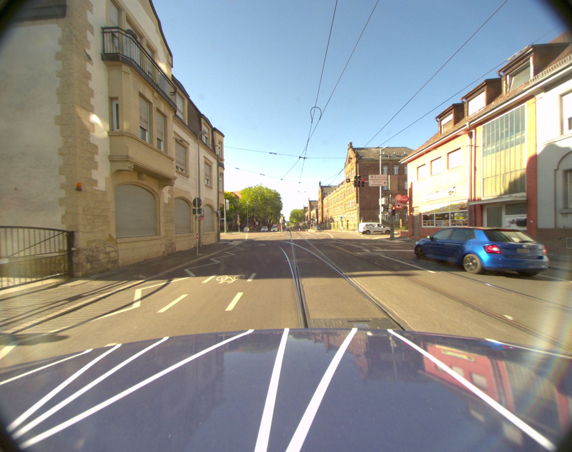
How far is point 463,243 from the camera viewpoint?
631 centimetres

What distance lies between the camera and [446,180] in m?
14.4

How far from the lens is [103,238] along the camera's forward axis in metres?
7.24

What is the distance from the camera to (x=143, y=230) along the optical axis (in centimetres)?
949

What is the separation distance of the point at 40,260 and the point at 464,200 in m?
20.7

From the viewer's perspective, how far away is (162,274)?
7.51m

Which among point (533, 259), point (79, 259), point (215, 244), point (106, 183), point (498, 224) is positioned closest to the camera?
point (533, 259)

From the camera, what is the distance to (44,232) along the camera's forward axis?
633 cm

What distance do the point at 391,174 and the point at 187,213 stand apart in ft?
162

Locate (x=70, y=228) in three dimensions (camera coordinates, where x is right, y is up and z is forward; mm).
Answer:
(-6834, -11, 6348)

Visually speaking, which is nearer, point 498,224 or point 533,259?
point 533,259

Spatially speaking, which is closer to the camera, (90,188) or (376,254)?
(90,188)

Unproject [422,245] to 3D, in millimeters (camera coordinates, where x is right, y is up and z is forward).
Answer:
(5588, -710, 8290)

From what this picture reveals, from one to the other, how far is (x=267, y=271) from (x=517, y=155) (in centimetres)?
1354

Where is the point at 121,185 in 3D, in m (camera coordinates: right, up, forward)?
(-6.73, 1.71, 8.14)

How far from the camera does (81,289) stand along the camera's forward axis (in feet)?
18.8

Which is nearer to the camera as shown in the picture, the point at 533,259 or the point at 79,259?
the point at 533,259

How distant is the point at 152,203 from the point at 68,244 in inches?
170

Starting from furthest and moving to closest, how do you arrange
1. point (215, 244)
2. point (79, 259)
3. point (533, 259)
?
1. point (215, 244)
2. point (79, 259)
3. point (533, 259)

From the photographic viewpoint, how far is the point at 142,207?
948 cm

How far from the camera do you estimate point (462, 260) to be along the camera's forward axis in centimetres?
627

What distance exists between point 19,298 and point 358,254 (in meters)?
11.8

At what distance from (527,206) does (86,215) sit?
60.4ft
